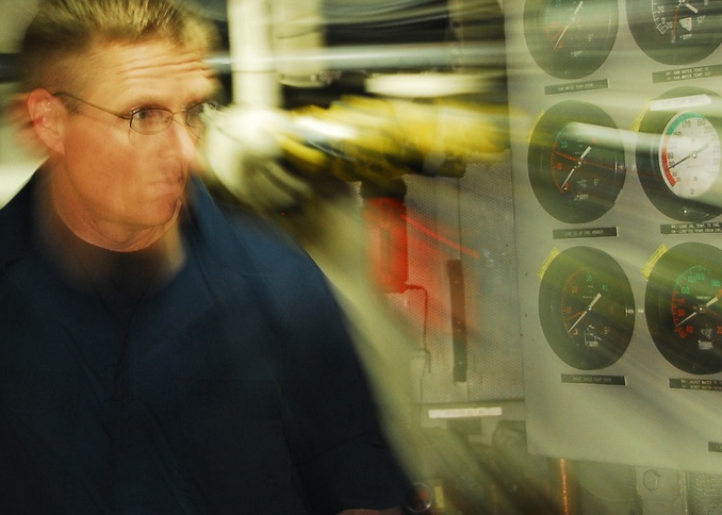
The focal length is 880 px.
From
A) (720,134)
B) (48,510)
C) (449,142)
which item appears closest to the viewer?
(48,510)

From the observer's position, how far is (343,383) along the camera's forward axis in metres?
1.77

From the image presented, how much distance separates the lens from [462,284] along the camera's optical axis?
3195 millimetres

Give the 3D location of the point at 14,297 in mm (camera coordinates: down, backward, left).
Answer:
(81, -1764, 703)

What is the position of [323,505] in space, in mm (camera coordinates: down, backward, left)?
(507, -1820, 78)

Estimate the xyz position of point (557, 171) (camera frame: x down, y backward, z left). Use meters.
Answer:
(-0.25, -2.59, -0.57)

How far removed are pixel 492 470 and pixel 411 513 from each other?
0.42m

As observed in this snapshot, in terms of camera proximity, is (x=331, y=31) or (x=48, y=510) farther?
(x=331, y=31)

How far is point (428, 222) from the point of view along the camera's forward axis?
3.24 meters

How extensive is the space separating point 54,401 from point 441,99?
1.68 m

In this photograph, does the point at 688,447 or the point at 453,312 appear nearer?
the point at 688,447

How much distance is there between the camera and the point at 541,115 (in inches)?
102

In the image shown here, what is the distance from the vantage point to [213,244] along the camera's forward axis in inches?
73.9

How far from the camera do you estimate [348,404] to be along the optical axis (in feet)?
5.80

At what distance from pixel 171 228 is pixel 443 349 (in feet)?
5.10

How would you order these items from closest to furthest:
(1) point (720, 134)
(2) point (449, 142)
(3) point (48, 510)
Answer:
(3) point (48, 510), (1) point (720, 134), (2) point (449, 142)

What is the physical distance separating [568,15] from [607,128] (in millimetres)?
352

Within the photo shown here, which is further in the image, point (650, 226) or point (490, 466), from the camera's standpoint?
point (490, 466)

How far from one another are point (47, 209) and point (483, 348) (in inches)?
70.3

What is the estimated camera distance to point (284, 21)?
308 centimetres

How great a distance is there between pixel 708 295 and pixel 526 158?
643 mm

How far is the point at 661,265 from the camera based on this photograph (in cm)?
240

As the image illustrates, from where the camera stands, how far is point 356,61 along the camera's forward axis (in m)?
3.00
